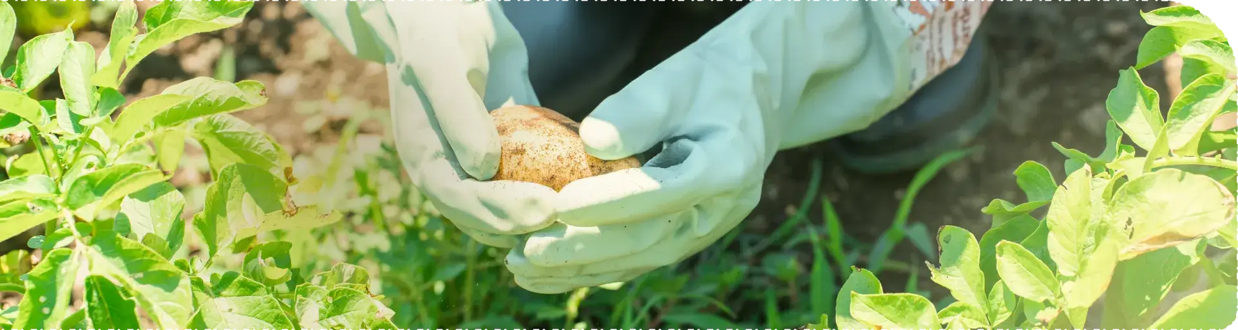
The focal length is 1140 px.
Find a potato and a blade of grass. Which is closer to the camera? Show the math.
Potato: pixel (546, 148), depth: about 55.1 cm
Blade of grass: pixel (906, 208), depth: about 73.7 cm
Compare the depths: 55.1 < 73.7
Answer: potato
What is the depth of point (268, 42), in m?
0.94
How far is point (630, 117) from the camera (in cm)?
51.4
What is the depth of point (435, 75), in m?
0.55
